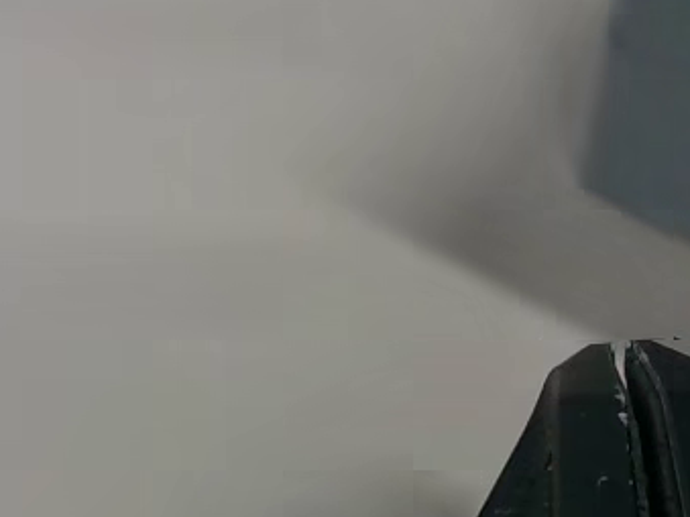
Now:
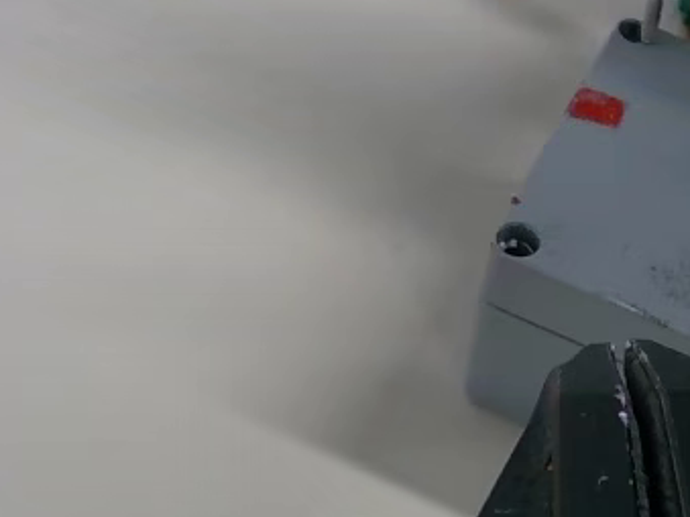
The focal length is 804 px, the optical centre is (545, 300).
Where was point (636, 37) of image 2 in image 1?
out of view
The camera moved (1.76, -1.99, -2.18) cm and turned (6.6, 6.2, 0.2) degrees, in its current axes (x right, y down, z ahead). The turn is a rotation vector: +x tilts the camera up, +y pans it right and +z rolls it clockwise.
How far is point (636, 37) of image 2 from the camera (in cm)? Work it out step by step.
Same point in image 1: out of view, so can't triangulate
Estimated depth ≈ 16.5 cm
